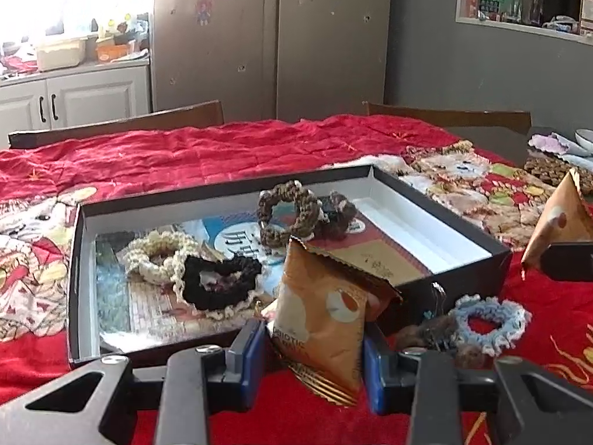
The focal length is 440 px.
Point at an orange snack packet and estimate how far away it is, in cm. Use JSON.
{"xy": [322, 316], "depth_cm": 14.0}
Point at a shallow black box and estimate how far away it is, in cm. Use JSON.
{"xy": [456, 228], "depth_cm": 37.8}
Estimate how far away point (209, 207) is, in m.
0.421
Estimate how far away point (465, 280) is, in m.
0.303
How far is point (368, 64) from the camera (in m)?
1.652
